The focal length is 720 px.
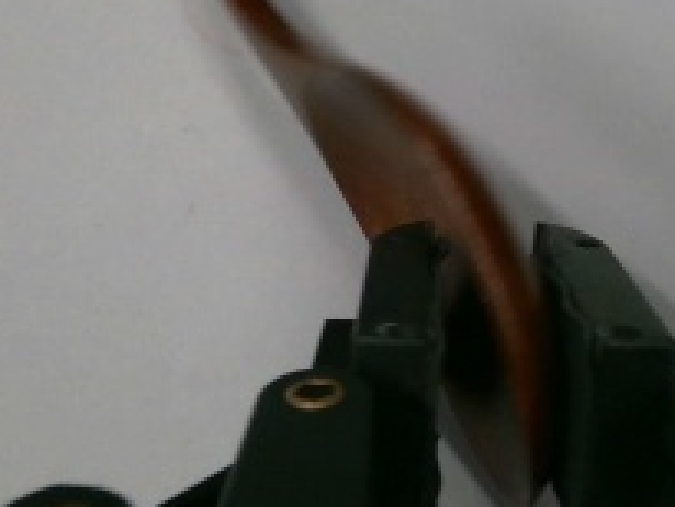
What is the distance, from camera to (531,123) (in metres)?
0.118

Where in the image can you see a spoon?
[406,162]

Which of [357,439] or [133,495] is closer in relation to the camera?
[357,439]

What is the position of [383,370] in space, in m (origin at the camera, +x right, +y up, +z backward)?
(0.005, -0.011, -0.068)

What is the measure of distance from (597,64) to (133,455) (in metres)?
0.101

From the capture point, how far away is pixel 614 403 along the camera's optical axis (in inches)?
2.61

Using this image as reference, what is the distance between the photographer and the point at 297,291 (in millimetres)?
118

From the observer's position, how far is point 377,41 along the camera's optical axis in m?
0.131

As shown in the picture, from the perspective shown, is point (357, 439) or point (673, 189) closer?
point (357, 439)

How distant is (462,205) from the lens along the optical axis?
0.083m

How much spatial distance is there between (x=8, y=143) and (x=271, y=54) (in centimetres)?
5.4

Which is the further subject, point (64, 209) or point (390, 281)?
point (64, 209)

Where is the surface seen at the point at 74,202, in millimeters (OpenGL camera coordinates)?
(-47, 9, -134)

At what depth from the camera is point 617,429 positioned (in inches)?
2.63

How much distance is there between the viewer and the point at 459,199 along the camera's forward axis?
0.274 ft

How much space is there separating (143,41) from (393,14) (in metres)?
0.049

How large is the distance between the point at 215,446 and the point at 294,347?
0.019 metres

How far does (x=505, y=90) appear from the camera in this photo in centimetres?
12.1
